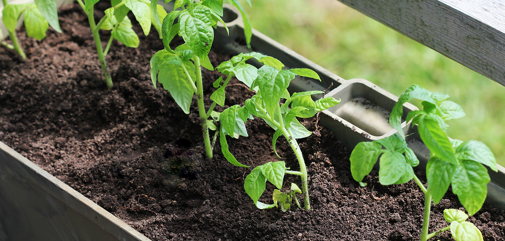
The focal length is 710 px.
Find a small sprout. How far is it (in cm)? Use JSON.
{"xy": [275, 118], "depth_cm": 81.1}
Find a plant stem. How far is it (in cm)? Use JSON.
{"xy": [202, 107], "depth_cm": 88.3}
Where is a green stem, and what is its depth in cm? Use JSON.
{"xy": [298, 157], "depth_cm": 80.0}
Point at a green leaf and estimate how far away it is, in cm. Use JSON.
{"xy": [407, 97], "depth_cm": 68.5}
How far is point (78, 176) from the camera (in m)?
0.932
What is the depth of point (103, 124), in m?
1.036
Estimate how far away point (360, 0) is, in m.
0.949
